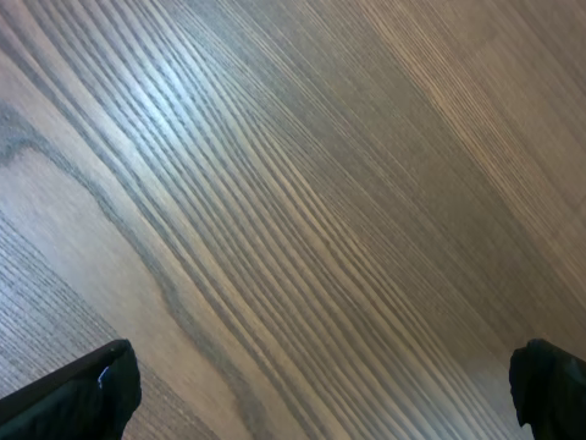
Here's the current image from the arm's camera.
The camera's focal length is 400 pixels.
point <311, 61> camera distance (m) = 0.288
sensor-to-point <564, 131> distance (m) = 0.330
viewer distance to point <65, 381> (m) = 0.075
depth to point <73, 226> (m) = 0.245
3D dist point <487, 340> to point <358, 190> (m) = 0.153
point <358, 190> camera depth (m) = 0.283
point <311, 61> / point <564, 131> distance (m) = 0.235
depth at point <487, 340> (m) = 0.290
